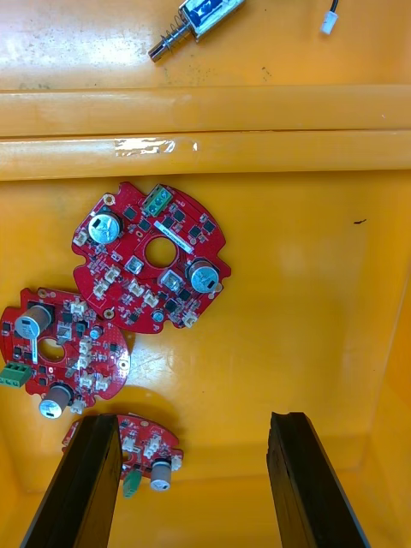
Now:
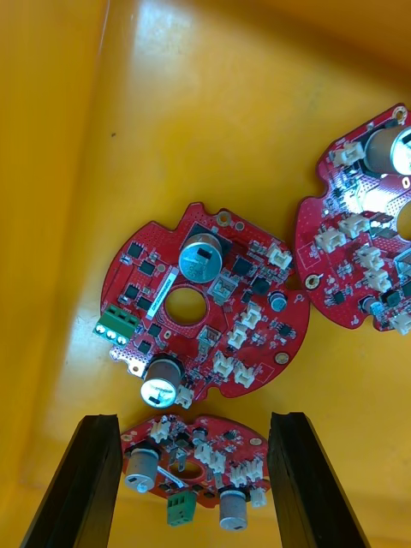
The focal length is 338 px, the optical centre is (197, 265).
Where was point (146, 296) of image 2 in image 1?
[27, 350]
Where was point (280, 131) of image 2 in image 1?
[51, 231]
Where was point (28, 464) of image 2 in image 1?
[19, 478]
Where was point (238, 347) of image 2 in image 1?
[85, 367]
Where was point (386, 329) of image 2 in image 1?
[183, 325]
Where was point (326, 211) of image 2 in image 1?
[92, 271]
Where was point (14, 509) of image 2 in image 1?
[18, 510]
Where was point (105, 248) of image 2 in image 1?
out of view
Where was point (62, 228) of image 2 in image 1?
out of view
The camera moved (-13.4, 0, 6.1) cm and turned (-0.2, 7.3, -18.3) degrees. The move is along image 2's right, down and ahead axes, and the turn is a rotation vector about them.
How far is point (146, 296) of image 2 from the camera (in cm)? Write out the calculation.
In image 1: (27, 350)
Lens distortion: small
Without the rotation = (27, 350) rotated by (0.2, -7.3, 18.3) degrees = (-50, 286)
Disparity in x = -50 − 146 = -196 px
Pixels from centre = -50 − 197 = -247 px
Depth = (focal length × move right − pixels from centre × move ahead) ÷ disparity = (338 × (-13.4) − (-247) × 6.1) ÷ (-196) = (-4529.2 − (-1506.7)) ÷ (-196) = -3022.5 ÷ (-196) = 15.4 cm
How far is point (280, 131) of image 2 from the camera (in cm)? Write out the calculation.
In image 1: (51, 231)
Lens distortion: small
Without the rotation = (51, 231) rotated by (0.2, -7.3, 18.3) degrees = (17, 174)
Disparity in x = 17 − 280 = -263 px
Pixels from centre = 17 − 197 = -180 px
Depth = (focal length × move right − pixels from centre × move ahead) ÷ disparity = (338 × (-13.4) − (-180) × 6.1) ÷ (-263) = (-4529.2 − (-1098)) ÷ (-263) = -3431.2 ÷ (-263) = 13.0 cm
